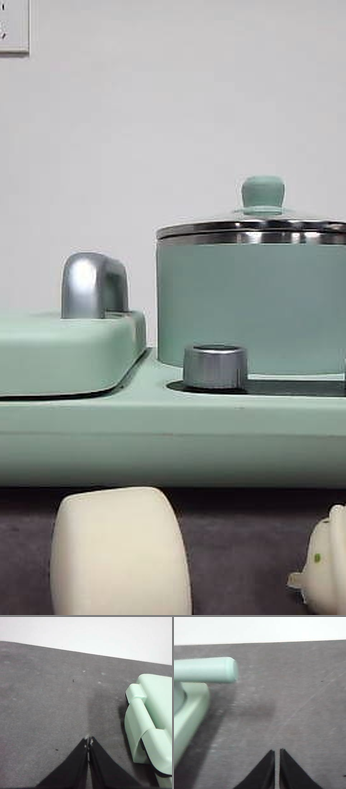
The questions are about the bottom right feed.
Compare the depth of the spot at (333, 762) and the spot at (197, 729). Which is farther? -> spot at (197, 729)
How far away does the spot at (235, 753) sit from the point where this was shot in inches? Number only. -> 11.3
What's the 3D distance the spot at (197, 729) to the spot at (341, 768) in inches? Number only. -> 8.8
